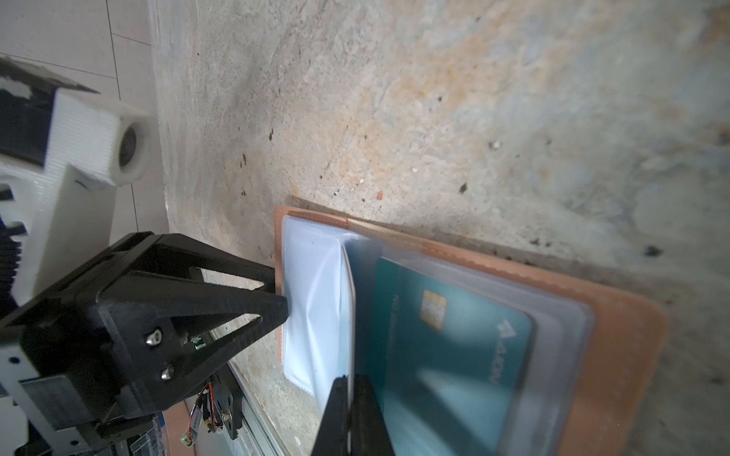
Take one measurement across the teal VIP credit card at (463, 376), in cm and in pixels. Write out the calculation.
True size ≈ 5.3 cm
Edge pixels: (367, 350), (517, 391)
Size in pixels = sqrt((517 - 367)^2 + (391 - 350)^2) = 156 px
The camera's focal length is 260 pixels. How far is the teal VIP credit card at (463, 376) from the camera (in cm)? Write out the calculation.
Distance = focal length * true size / size in pixels = 260 * 5.3 / 156 = 8.8 cm
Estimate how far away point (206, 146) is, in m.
0.271
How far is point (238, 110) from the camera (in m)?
0.203
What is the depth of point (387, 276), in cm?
10.0
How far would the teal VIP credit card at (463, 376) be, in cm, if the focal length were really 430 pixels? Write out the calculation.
Distance = focal length * true size / size in pixels = 430 * 5.3 / 156 = 14.6 cm
